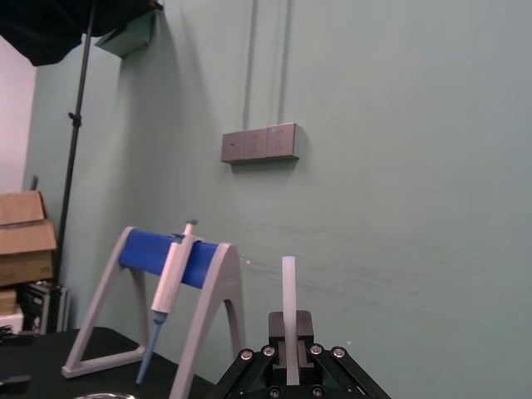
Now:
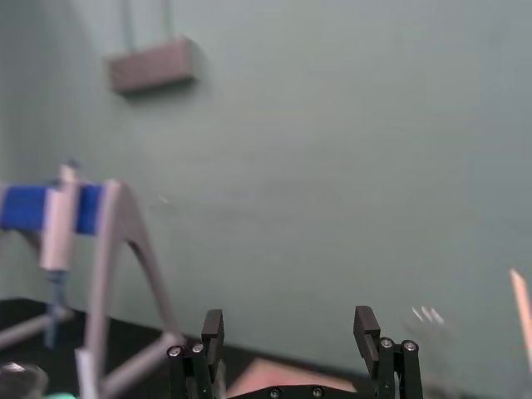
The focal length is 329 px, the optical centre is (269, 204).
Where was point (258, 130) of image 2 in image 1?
[350, 210]
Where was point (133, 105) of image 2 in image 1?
[238, 175]
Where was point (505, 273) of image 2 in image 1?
out of view
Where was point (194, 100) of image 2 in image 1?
[293, 176]
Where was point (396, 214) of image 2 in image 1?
[496, 320]
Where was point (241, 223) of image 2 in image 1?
[320, 298]
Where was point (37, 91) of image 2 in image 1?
[161, 153]
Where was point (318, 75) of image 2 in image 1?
[417, 167]
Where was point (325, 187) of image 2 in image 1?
[414, 277]
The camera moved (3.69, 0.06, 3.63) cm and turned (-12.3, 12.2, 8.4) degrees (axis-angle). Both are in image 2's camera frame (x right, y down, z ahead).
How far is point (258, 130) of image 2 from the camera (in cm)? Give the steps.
Same point in image 1: (350, 210)
Lens distortion: small
Corrected for the turn = (350, 210) rotated by (12.3, -12.2, -8.4) degrees = (274, 133)
Disparity in x = 274 - 258 = 16 px
Pixels from centre = 274 - 269 = 5 px
Depth = (focal length × move right - pixels from centre × move ahead) / disparity = (329 × 3.69 - 5 × 3.63) / 16 = (1214.01 - 18.15) / 16 = 1195.86 / 16 = 74.7 cm
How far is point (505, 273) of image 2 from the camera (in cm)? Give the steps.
Same point in image 1: out of view, so can't triangulate
Estimated depth ≈ 56.3 cm
